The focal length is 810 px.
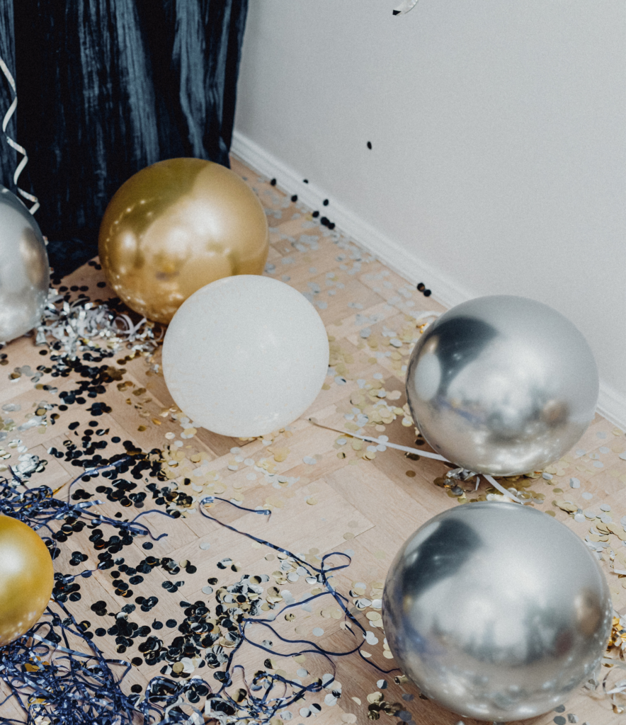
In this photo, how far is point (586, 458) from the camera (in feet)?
6.16

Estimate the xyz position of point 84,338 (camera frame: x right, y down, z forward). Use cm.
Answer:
(-60, -6, 213)

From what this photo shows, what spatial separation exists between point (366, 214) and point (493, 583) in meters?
1.49

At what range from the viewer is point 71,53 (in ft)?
7.16

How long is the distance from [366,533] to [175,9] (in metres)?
1.50

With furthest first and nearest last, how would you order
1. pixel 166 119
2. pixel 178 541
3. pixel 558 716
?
pixel 166 119 > pixel 178 541 > pixel 558 716

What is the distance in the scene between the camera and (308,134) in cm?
259

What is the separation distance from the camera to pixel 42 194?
2375 mm

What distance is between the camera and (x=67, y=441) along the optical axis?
6.10 ft

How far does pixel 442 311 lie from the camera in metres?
2.28

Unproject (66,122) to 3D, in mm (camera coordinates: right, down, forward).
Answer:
(-691, -673, 2281)

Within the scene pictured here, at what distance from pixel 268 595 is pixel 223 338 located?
51cm

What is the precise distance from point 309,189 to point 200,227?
80 cm

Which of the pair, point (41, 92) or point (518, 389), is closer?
point (518, 389)

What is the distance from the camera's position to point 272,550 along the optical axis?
166 cm

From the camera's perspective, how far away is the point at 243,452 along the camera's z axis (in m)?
1.86

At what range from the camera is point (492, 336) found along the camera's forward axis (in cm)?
159

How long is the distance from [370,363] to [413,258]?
0.44 meters

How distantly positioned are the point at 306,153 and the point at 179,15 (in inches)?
23.2

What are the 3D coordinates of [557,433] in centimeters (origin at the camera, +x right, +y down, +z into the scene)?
(49, 14, 162)

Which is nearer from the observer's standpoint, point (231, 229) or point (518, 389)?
point (518, 389)

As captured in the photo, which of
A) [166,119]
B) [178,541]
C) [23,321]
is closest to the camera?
[178,541]
